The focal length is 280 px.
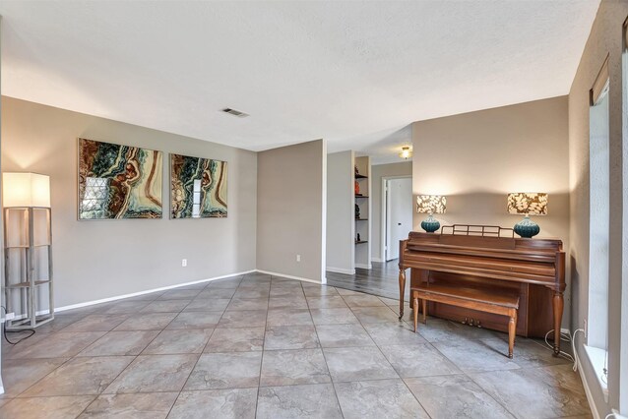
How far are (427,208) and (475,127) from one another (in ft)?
3.58

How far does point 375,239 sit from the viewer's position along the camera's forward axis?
265 inches

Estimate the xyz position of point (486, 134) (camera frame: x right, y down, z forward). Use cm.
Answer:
(197, -86, 324)

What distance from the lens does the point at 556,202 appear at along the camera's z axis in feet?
9.47

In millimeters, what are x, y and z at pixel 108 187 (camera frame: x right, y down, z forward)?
(-2693, -290, 3732)

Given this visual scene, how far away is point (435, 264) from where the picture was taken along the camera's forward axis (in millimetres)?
2892

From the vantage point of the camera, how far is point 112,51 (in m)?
2.13

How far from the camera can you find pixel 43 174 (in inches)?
129

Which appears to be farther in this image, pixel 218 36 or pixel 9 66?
pixel 9 66

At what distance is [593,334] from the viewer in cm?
189

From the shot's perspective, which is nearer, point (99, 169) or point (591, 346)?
point (591, 346)

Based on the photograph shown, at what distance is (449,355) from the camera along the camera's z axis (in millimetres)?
2371

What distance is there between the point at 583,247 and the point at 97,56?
13.0ft

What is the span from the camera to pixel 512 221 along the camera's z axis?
3.10 metres

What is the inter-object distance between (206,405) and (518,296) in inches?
111

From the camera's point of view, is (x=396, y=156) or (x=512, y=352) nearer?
(x=512, y=352)

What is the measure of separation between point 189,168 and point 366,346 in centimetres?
371

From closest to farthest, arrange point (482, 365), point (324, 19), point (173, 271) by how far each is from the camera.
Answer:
point (324, 19) < point (482, 365) < point (173, 271)

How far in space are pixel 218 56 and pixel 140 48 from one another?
0.54 meters

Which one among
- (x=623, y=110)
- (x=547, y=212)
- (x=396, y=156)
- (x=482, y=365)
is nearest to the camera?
(x=623, y=110)

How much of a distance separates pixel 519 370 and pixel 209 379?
7.58 feet

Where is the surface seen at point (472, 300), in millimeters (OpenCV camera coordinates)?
(1401, 803, 2509)

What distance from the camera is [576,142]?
7.97 feet
